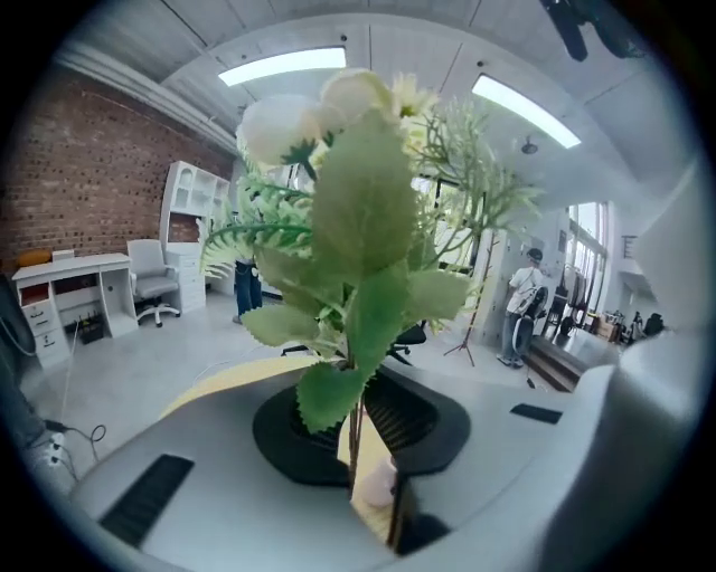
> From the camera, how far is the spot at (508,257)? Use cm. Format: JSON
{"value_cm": 194.8}
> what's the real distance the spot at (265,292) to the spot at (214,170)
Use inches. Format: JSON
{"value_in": 90.7}
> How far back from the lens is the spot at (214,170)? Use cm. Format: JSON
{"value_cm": 198.6}
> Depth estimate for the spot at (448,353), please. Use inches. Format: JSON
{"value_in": 73.5}
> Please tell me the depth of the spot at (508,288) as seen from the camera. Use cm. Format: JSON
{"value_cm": 201.7}
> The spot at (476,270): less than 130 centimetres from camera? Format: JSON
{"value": false}
